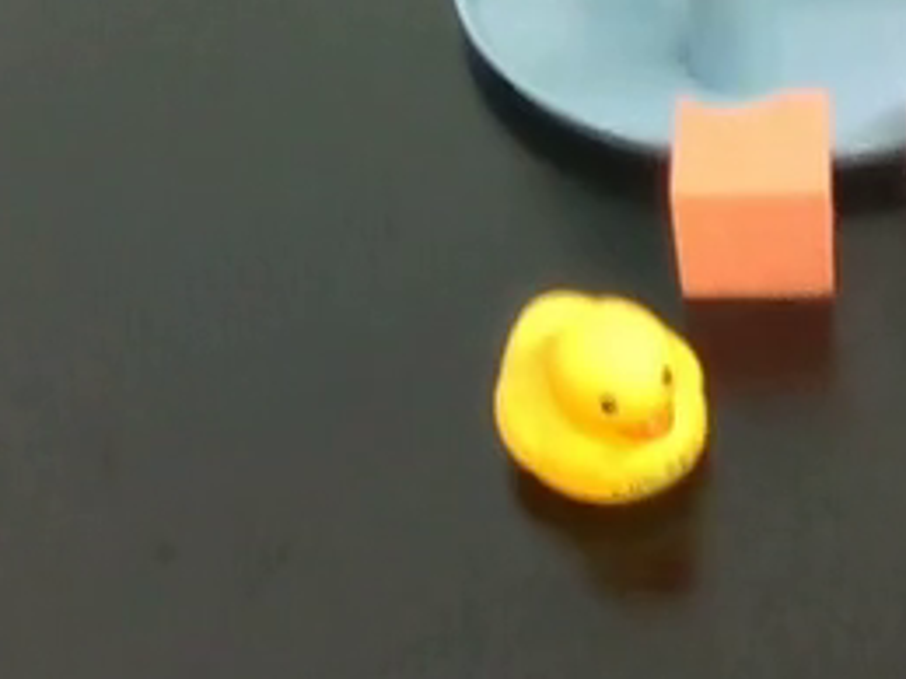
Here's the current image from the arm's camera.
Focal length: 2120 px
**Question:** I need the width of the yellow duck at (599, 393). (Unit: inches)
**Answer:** 1.9 inches

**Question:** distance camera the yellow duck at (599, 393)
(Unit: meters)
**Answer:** 0.488 meters

